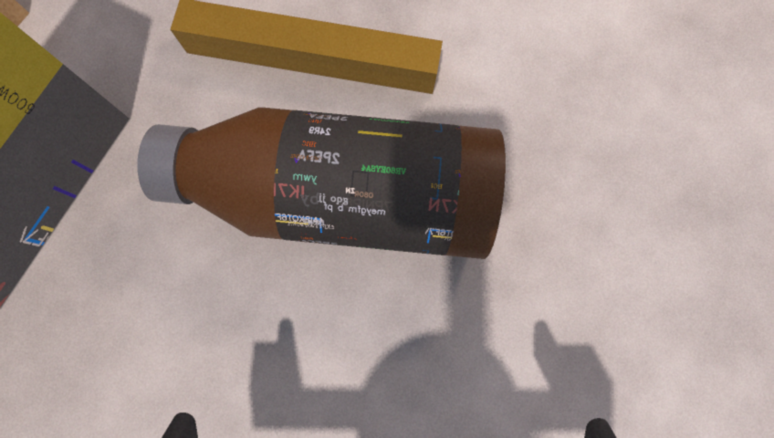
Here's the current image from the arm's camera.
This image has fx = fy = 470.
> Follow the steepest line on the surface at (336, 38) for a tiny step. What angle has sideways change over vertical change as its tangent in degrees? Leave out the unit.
90
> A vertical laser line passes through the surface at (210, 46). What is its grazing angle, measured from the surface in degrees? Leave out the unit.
0
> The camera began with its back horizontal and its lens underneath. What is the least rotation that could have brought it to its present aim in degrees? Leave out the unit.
13
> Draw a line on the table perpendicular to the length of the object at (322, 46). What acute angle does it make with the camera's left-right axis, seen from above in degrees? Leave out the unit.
81
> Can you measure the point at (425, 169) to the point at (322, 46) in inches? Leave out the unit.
3.3
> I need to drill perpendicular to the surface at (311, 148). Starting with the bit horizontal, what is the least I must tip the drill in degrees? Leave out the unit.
84
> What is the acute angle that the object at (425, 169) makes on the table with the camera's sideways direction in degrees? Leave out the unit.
6
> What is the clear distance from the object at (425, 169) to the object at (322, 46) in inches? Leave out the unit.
1.1
